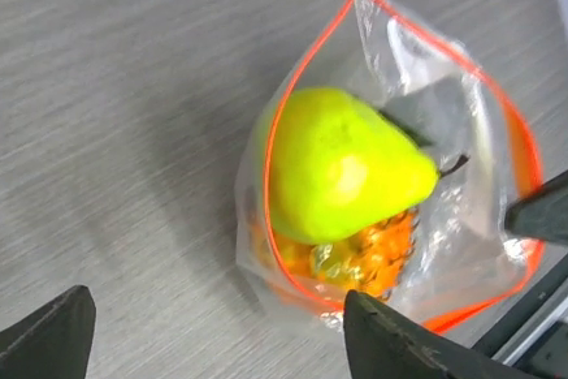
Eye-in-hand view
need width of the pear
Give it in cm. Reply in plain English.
Just about 6.8 centimetres.

